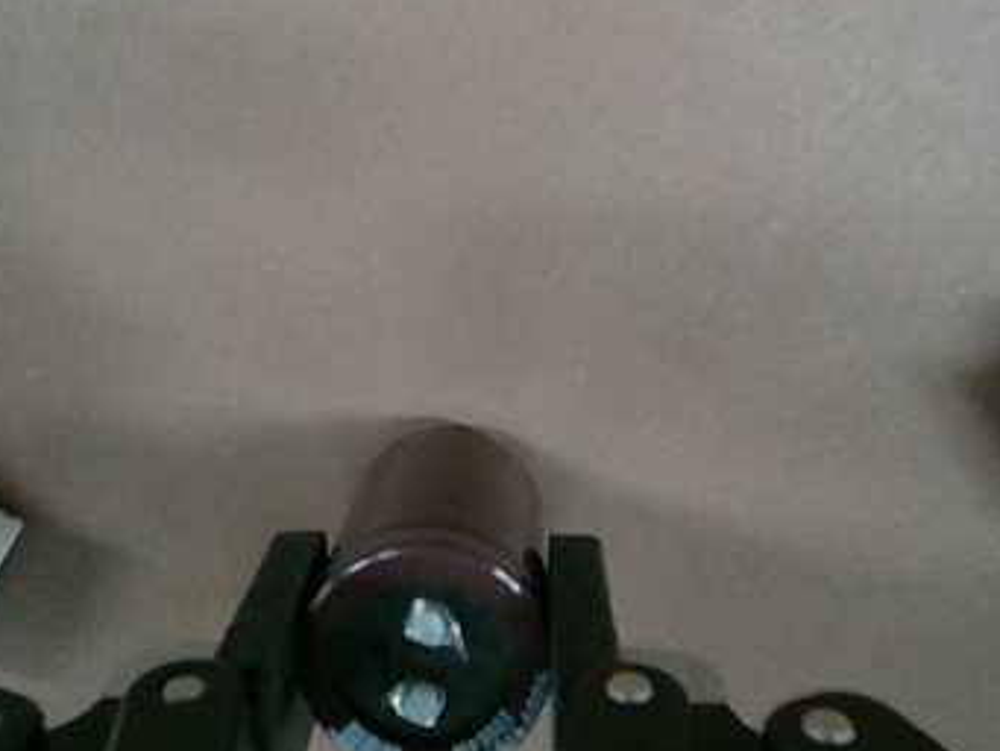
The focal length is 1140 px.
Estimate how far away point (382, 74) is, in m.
0.169
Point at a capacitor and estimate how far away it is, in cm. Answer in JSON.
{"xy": [426, 617], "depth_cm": 13.3}
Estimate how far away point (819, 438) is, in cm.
17.8
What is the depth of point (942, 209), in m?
0.175
